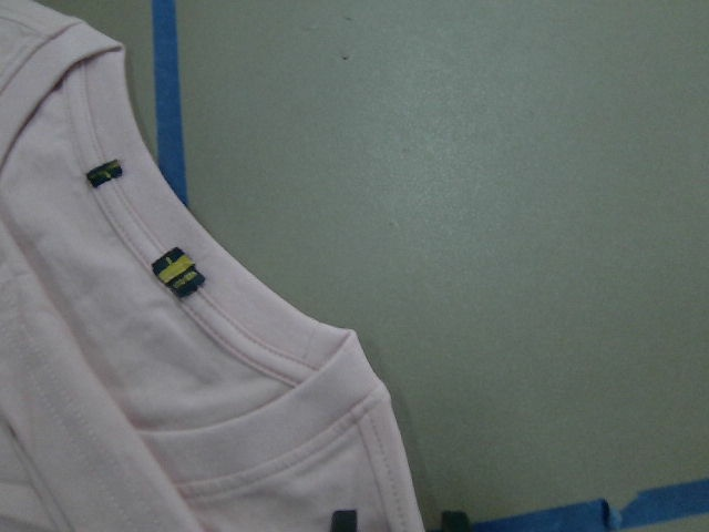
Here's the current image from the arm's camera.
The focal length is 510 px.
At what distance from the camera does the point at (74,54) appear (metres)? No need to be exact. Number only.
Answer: 0.22
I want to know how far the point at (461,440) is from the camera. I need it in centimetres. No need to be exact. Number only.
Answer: 17
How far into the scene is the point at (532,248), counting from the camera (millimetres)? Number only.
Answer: 193
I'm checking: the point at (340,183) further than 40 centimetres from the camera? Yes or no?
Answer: No
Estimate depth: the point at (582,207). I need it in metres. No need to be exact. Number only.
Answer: 0.20
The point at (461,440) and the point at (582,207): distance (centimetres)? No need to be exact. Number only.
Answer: 10
